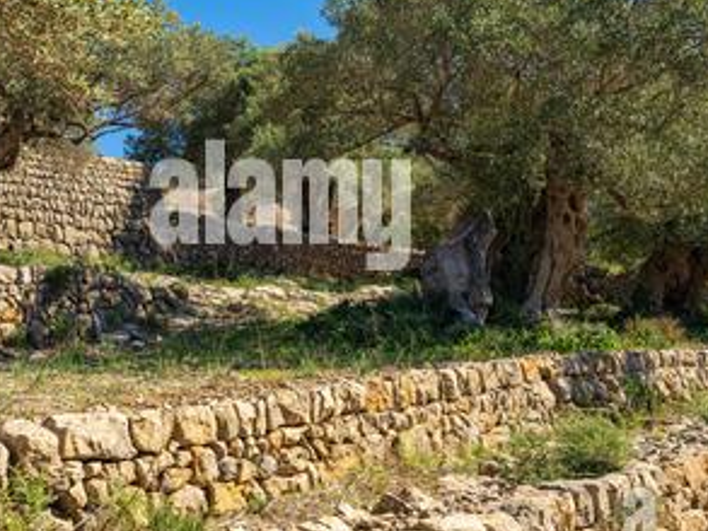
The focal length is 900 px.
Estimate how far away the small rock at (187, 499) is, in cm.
726.2
